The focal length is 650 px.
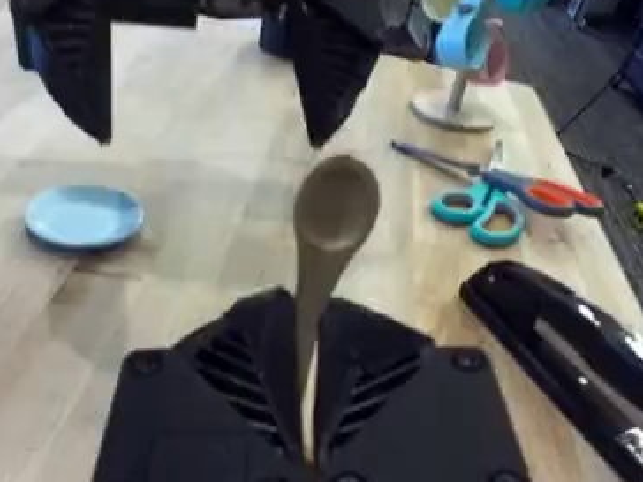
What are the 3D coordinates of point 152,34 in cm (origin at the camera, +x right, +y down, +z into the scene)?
(-21.1, -25.8, 80.4)

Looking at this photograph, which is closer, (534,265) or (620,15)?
(534,265)

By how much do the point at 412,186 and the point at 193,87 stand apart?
0.266m

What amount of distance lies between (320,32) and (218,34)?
56.5 centimetres

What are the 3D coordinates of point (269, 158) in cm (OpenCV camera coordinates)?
(-4.8, -7.6, 59.2)

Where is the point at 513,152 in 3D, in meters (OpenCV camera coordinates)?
(0.206, -0.095, 0.707)

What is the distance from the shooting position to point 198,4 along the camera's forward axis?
0.360 metres

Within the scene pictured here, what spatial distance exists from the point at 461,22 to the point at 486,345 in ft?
1.272

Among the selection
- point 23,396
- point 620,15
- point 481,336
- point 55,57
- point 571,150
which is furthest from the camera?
point 620,15

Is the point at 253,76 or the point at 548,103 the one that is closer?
the point at 253,76

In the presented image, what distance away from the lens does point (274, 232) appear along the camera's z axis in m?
0.495

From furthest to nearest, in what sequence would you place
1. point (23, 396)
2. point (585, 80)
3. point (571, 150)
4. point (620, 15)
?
point (620, 15), point (585, 80), point (571, 150), point (23, 396)

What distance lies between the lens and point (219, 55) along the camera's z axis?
31.06 inches

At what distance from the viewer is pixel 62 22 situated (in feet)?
0.936

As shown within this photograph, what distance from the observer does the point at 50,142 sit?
543 millimetres

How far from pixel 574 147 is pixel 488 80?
2.611m

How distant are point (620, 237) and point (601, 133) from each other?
3.555ft

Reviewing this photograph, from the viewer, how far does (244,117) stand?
2.147ft

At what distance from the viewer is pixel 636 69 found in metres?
3.889

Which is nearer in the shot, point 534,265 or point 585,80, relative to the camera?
point 534,265

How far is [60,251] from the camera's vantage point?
1.404 feet

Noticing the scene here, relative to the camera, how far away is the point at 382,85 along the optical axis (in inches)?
31.68

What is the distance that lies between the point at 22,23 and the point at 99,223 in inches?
7.61
